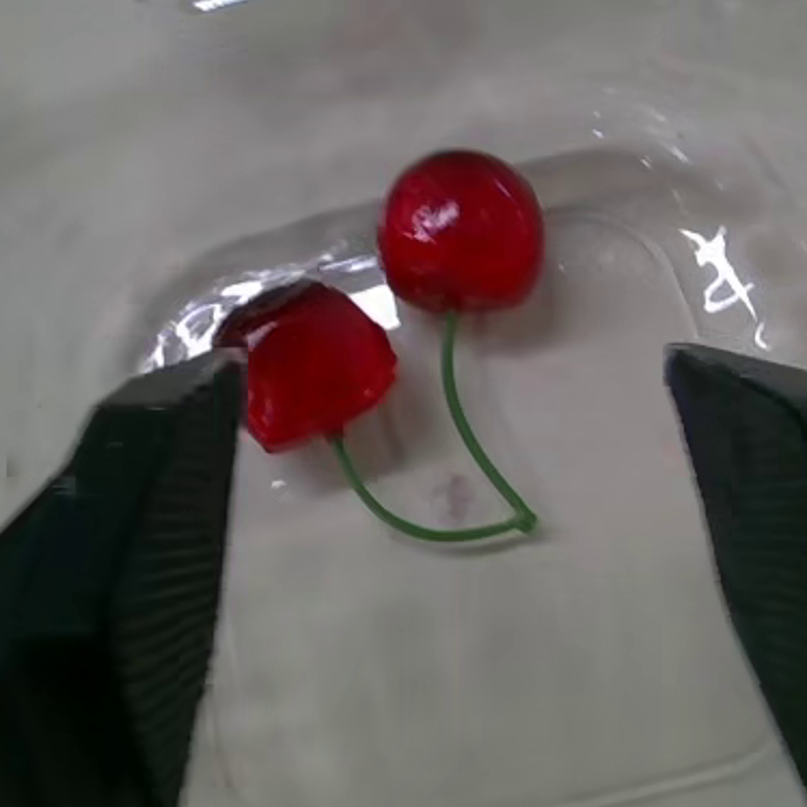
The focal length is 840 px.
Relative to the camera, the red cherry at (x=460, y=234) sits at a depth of 15.0 cm.
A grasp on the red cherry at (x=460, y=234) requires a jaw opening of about 3.0 cm.
